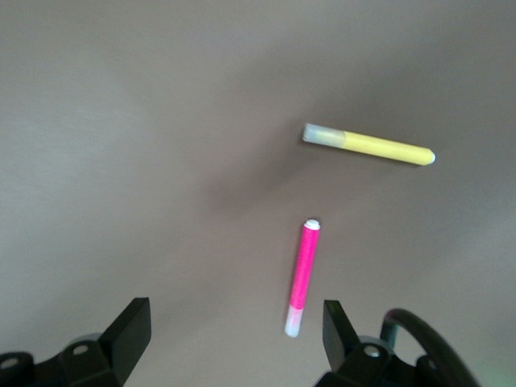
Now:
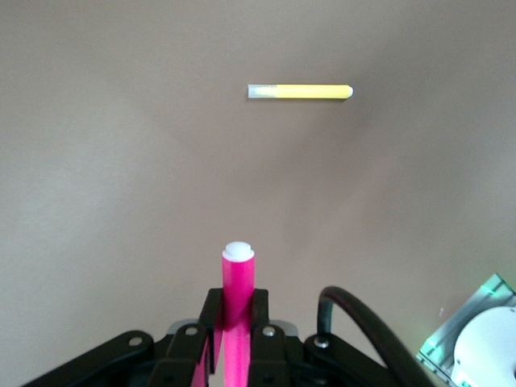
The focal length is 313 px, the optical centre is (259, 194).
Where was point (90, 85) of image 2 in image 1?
[91, 79]
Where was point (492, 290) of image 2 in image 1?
out of view
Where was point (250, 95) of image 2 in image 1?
[307, 138]
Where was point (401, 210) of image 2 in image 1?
[447, 305]
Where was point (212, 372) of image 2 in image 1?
on the gripper
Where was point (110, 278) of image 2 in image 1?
[71, 330]
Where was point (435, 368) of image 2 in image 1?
out of view
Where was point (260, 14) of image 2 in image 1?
[348, 32]
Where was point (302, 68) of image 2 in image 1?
[382, 115]
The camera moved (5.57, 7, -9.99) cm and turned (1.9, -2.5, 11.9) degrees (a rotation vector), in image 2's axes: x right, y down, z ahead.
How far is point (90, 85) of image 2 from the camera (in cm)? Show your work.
In image 1: (91, 79)
Lens distortion: small
Corrected for the turn = (91, 79) rotated by (-1.9, 2.5, -11.9) degrees = (91, 127)
Disparity in y = 127 - 85 = 42 px
Pixels from centre = 127 - 194 = -67 px
Depth = (focal length * move down - pixels from centre * move ahead) / disparity = (313 * 7 - (-67) * (-9.99)) / 42 = (2191 - 669.33) / 42 = 1521.67 / 42 = 36.2 cm
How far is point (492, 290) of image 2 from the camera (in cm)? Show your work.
In image 1: out of view, so can't triangulate
Depth by eye ~ 51.7 cm
